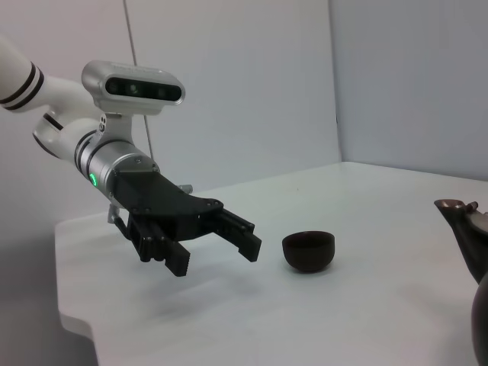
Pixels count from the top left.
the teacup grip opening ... 4.9 centimetres
